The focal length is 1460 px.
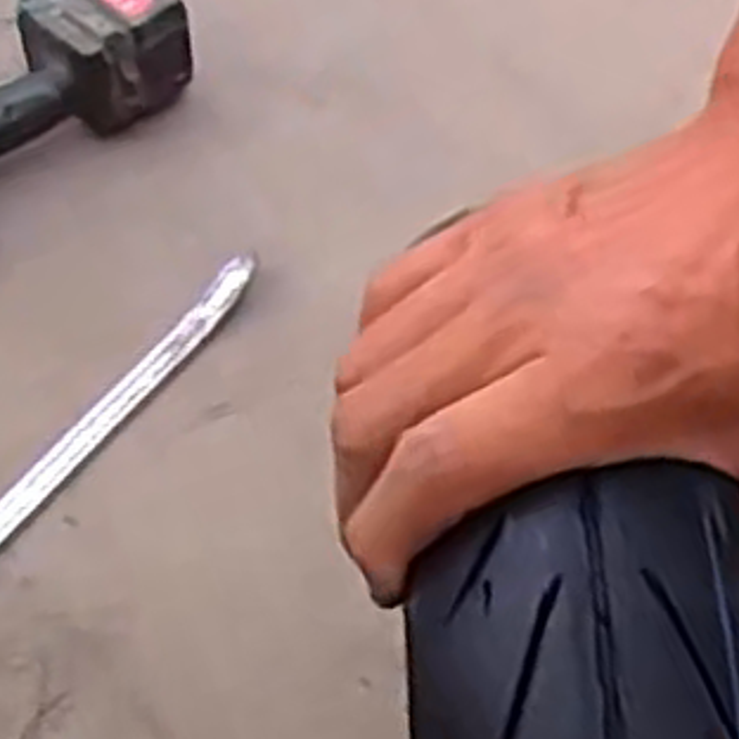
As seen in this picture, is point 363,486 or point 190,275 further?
point 190,275

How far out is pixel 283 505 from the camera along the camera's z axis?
30.82 inches

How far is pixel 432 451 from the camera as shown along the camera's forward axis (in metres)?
0.332

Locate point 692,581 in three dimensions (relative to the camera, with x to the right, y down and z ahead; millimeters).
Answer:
(71, 46, 326)

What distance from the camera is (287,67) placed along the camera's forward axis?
38.09 inches

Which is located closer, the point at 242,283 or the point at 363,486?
the point at 363,486

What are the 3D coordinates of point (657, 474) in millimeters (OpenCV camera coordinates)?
(65, 24, 337)

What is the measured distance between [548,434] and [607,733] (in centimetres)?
6.4

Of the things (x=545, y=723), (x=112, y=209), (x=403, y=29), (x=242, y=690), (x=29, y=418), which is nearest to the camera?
(x=545, y=723)

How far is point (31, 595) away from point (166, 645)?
0.072m

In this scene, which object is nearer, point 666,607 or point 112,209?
point 666,607

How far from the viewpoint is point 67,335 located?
2.765ft

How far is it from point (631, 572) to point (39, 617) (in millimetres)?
463

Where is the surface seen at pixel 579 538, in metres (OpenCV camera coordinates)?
(0.046, 0.037, 0.328)

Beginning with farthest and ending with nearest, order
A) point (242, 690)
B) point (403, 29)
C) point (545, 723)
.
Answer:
point (403, 29) > point (242, 690) > point (545, 723)

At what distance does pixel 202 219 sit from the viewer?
88.6cm

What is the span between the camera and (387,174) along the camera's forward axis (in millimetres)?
947

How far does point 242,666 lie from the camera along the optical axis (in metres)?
0.727

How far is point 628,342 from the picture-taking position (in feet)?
1.058

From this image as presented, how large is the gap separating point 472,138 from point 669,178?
62.9 cm

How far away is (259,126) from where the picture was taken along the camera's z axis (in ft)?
3.114

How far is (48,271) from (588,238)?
1.874ft

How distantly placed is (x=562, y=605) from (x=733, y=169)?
0.368 feet
